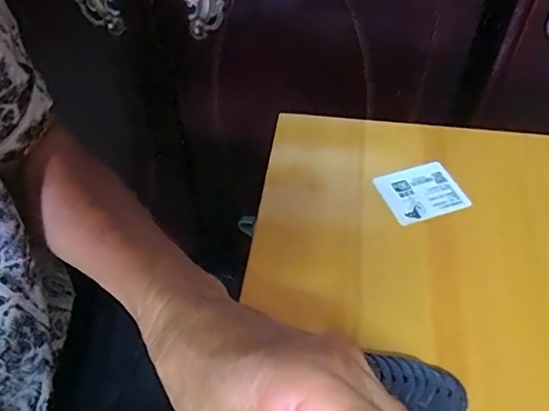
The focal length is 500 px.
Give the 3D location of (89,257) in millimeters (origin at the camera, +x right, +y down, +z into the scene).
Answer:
(-102, 29, 279)

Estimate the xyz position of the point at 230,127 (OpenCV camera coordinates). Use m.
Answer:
(-0.054, -0.094, 0.610)

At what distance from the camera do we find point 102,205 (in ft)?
0.97

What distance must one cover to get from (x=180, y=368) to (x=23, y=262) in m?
0.15

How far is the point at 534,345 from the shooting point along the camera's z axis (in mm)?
296

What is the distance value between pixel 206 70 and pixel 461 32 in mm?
280

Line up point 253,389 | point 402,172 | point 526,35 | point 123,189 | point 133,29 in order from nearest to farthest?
point 253,389, point 123,189, point 402,172, point 526,35, point 133,29

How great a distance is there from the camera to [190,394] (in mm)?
189

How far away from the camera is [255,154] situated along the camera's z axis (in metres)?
0.62

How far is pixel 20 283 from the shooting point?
0.29m

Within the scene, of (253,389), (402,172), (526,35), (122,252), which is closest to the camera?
(253,389)

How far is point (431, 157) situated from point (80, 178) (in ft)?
0.88

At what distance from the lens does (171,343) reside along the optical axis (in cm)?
20.2

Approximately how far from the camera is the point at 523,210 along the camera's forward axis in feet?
1.18

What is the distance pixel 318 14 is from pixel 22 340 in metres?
0.39

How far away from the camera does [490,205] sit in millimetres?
370

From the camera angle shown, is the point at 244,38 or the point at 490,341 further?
the point at 244,38

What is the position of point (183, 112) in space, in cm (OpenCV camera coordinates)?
(-11.2, -11.4, 61.9)

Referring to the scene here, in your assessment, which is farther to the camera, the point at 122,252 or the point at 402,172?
the point at 402,172

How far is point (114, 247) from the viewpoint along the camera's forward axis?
259 mm

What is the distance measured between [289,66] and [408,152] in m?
0.20

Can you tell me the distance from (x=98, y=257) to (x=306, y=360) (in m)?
0.14

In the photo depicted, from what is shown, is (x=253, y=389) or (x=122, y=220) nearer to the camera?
(x=253, y=389)
